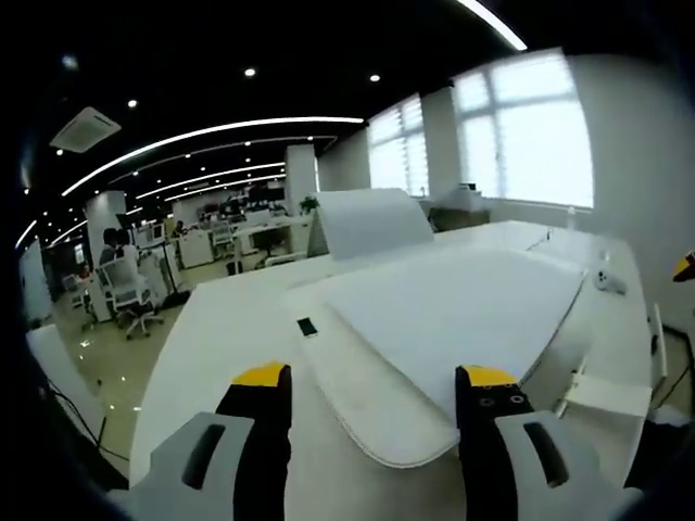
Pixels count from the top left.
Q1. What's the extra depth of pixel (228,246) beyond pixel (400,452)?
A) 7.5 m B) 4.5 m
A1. B

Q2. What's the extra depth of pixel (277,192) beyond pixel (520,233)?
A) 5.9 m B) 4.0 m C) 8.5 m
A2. B

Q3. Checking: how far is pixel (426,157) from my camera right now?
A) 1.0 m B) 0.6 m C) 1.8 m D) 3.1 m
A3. D

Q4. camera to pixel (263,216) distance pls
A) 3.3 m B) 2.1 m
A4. A

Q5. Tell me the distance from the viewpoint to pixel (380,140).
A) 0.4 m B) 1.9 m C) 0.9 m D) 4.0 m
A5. D

